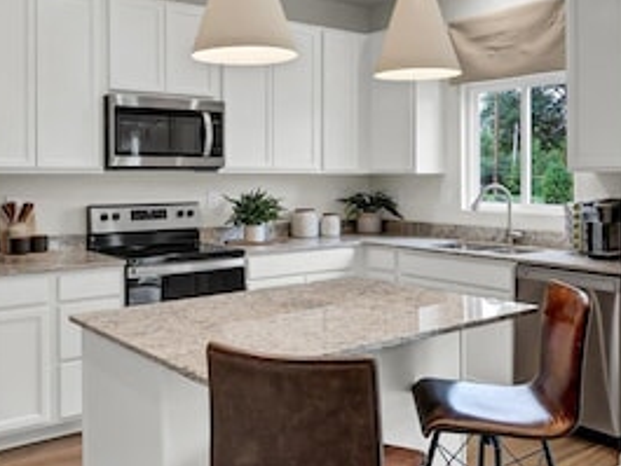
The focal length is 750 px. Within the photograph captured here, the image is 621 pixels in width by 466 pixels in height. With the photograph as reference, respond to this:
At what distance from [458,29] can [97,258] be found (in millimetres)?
2716

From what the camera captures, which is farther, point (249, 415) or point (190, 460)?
point (190, 460)

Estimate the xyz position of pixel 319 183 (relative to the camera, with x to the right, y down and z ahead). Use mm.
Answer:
(68, -367, 5482)

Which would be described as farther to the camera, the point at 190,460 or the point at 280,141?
the point at 280,141

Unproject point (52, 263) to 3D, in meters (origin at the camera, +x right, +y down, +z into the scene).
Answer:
(-1.28, 0.14, 3.77)

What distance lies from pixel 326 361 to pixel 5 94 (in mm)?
2796

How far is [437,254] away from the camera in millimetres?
4378

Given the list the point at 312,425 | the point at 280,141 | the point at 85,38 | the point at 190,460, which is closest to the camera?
the point at 312,425

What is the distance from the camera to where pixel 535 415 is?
2.16m

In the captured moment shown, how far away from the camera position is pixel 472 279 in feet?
13.7

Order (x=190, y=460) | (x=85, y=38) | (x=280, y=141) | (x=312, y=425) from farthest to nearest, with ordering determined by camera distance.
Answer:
(x=280, y=141) → (x=85, y=38) → (x=190, y=460) → (x=312, y=425)

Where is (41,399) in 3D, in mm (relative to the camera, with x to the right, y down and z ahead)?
(-1289, 785, 3690)

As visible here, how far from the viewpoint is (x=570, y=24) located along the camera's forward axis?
3.82 metres

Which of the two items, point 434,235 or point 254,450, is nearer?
point 254,450

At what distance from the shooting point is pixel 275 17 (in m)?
1.91

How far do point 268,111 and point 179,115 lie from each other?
679 millimetres

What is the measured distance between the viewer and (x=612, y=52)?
366 centimetres

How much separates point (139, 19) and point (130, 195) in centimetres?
106

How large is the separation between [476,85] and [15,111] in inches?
115

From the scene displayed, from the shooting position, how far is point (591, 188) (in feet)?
13.8

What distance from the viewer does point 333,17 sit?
5490 millimetres

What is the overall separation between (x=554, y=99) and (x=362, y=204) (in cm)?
158

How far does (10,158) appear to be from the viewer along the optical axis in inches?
148
